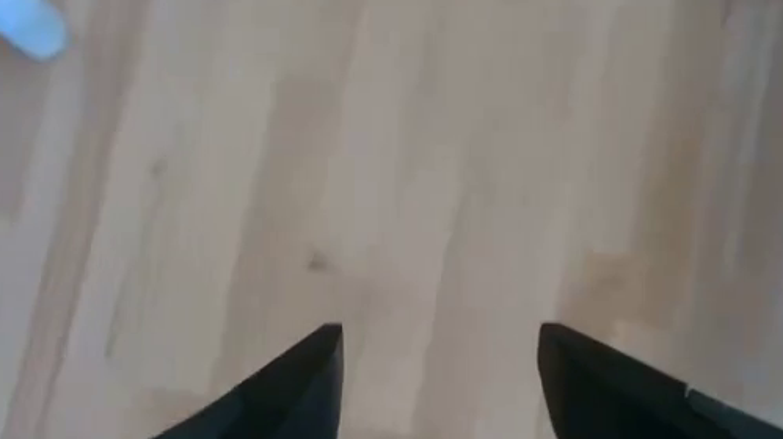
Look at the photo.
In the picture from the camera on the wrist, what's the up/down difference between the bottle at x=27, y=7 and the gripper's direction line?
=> 8.9 centimeters up
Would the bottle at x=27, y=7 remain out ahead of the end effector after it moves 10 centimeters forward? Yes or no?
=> yes
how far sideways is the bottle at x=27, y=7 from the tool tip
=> 22.0 centimeters left
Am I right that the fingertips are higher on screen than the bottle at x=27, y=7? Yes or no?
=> no
